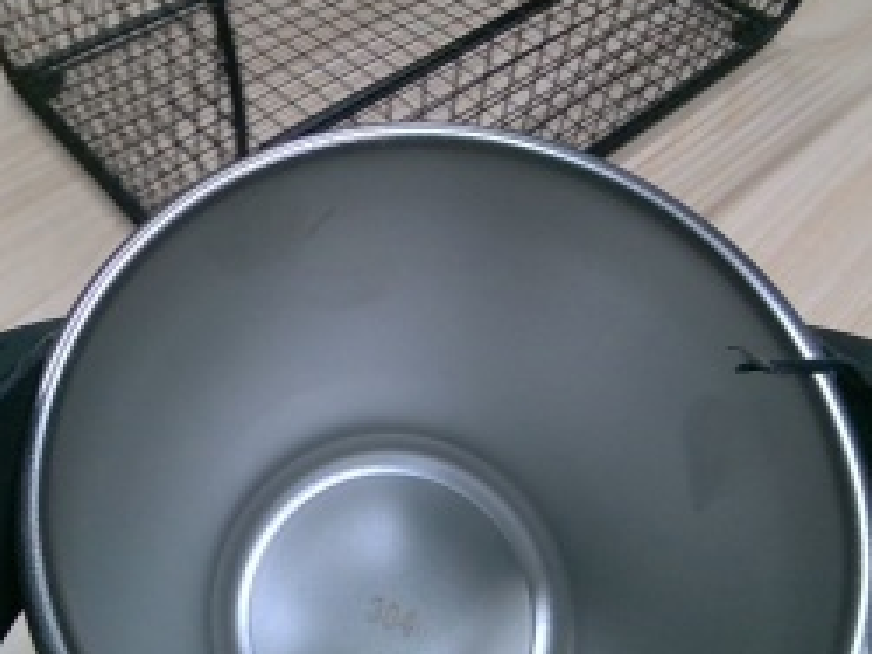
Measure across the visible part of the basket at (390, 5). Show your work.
Physical size ≈ 35.1 cm
Opposite edges: (1, 59), (744, 59)
Size in the image = 744 − 1 = 743 px
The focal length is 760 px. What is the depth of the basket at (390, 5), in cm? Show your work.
Distance = focal length × physical size ÷ size in the image = 760 × 35.1 ÷ 743 = 35.9 cm
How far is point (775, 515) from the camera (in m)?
0.08
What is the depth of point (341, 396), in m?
0.11
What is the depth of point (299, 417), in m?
0.11
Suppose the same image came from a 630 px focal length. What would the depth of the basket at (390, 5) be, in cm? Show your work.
Distance = focal length × physical size ÷ size in the image = 630 × 35.1 ÷ 743 = 29.8 cm
